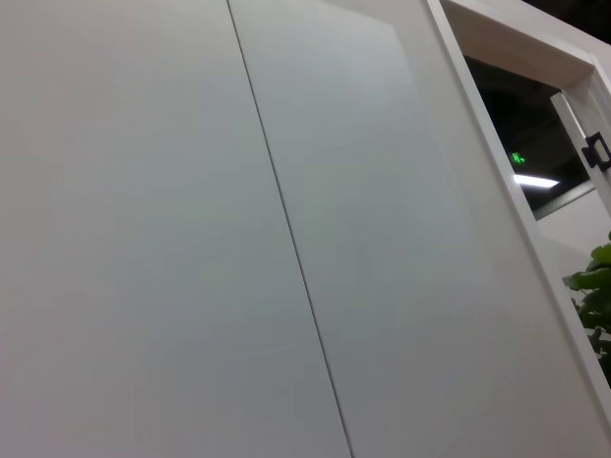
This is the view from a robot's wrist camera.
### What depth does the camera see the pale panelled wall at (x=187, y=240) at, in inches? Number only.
26.7

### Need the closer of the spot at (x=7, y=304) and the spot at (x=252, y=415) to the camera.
spot at (x=7, y=304)

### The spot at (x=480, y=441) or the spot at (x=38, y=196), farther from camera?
spot at (x=480, y=441)

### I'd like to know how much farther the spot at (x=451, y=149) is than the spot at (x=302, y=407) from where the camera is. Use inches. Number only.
17.3

